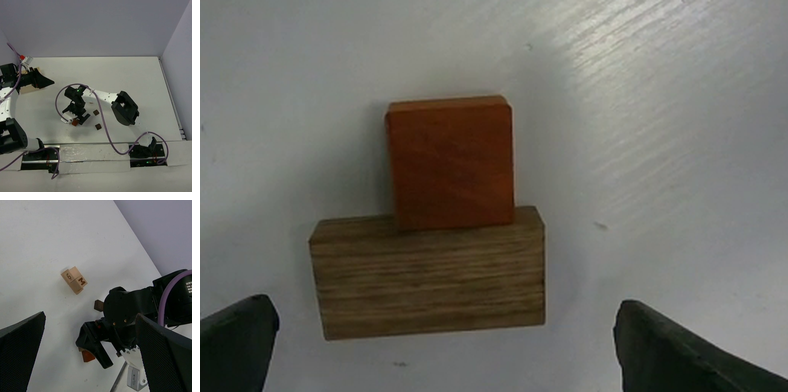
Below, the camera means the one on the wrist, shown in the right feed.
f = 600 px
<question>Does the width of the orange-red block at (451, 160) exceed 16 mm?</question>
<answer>Yes.</answer>
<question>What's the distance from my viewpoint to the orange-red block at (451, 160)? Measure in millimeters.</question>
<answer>144 mm.</answer>
